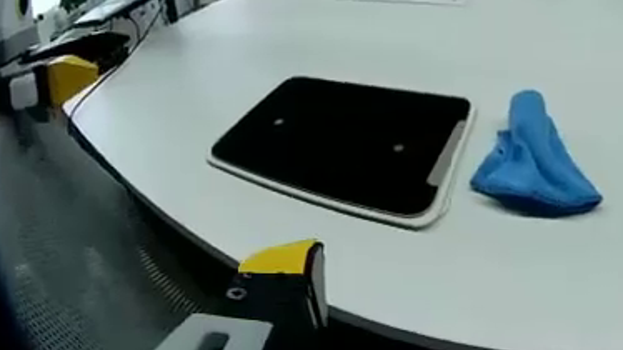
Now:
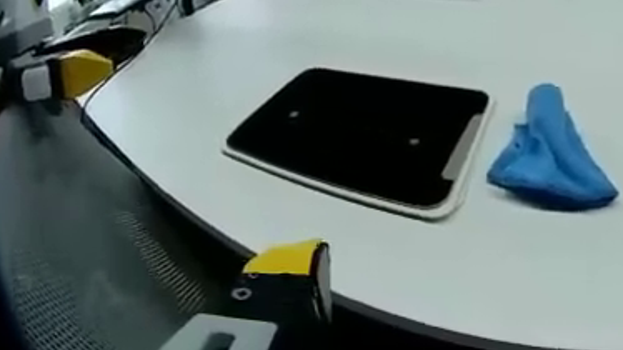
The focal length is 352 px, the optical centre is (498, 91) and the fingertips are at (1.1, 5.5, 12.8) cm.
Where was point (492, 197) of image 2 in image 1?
[476, 204]
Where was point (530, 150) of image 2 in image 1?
[513, 157]
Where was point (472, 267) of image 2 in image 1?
[458, 275]
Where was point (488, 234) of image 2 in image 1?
[473, 241]
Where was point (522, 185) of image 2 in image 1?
[506, 193]
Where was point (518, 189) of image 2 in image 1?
[502, 196]
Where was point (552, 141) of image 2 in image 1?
[535, 148]
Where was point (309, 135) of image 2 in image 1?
[293, 144]
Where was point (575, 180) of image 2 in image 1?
[558, 186]
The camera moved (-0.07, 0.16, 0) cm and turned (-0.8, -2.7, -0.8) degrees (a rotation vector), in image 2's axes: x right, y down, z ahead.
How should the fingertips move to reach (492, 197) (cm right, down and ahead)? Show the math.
In image 1: (476, 204)
Lens distortion: small
Corrected for the turn = (476, 204) rotated by (0.8, 2.7, 0.8) degrees = (491, 198)
Disparity in x = 491 - 492 = -1 px, too small to triangulate
Depth by eye ≈ 23.9 cm
Right of the camera ≈ -0.4 cm
Down from the camera ≈ 7.4 cm
Offset = (right, down, depth) - fingertips = (-0.4, 7.4, 23.9) - (1.1, 5.5, 12.8) = (-1.5, 1.9, 11.1) cm
Would the fingertips close on that exact spot? no
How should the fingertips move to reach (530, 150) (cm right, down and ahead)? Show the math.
In image 1: (513, 157)
Lens distortion: small
Corrected for the turn = (513, 157) rotated by (0.8, 2.7, 0.8) degrees = (529, 152)
Disparity in y = 152 - 150 = 2 px, too small to triangulate
Depth by eye ≈ 26.2 cm
Right of the camera = (x - centre x) × depth / focal length = (530 - 498) × 26.2 / 352 = 2.4 cm
Down from the camera = (y - centre y) × depth / focal length = (150 - 91) × 26.2 / 352 = 4.4 cm
Offset = (right, down, depth) - fingertips = (2.4, 4.4, 26.2) - (1.1, 5.5, 12.8) = (1.3, -1.1, 13.4) cm
Would the fingertips close on that exact spot? no
